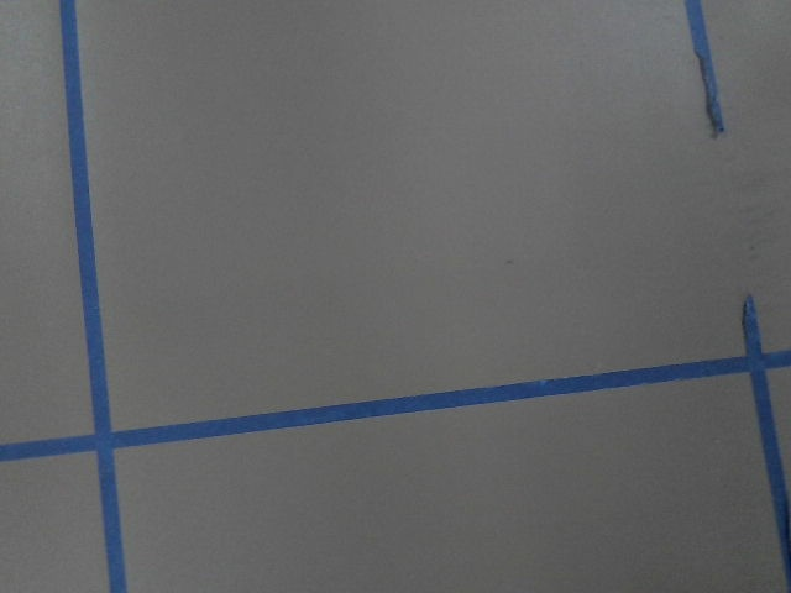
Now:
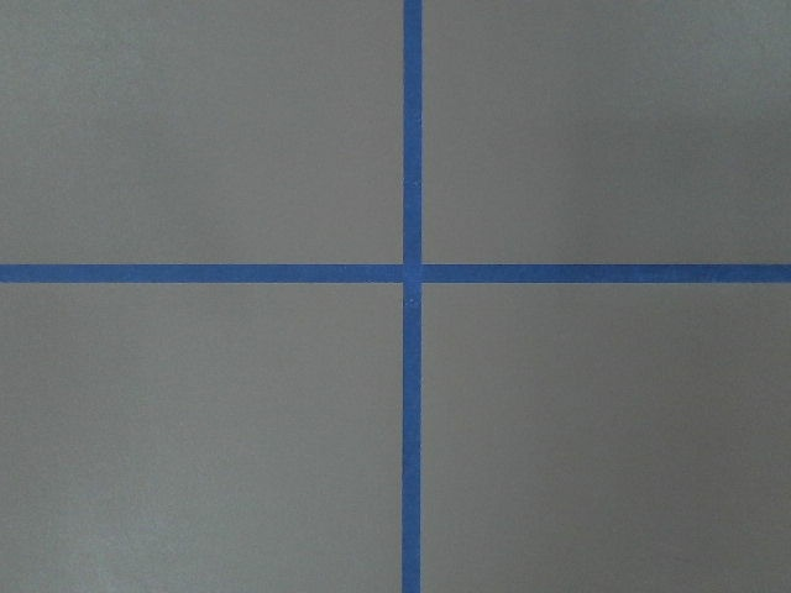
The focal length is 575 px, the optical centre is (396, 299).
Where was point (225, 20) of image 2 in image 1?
out of view
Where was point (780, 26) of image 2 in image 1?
[394, 197]
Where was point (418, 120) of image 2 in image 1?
[97, 307]
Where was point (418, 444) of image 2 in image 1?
out of view
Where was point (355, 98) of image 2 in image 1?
[40, 293]
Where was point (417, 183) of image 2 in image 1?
[100, 361]
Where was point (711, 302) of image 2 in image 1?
[366, 435]
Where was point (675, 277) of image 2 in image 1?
[333, 417]
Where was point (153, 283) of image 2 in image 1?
out of view
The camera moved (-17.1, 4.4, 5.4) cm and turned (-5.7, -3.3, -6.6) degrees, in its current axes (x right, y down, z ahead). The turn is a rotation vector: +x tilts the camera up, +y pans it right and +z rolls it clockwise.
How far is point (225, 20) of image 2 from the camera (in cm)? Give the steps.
In image 1: out of view, so can't triangulate
Depth ~ 30.7 cm
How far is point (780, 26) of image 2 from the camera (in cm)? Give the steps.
In image 1: (394, 197)
Lens distortion: small
Without the rotation = (394, 197) rotated by (5.7, 3.3, 6.6) degrees = (443, 139)
Shift in x = 443 - 780 = -337 px
Pixels from centre = 443 - 396 = 47 px
Depth = (focal length * move right - pixels from centre * move ahead) / shift = (575 * (-17.1) - 47 * 5.4) / (-337) = (-9832.5 - 253.8) / (-337) = -10086.3 / (-337) = 29.9 cm
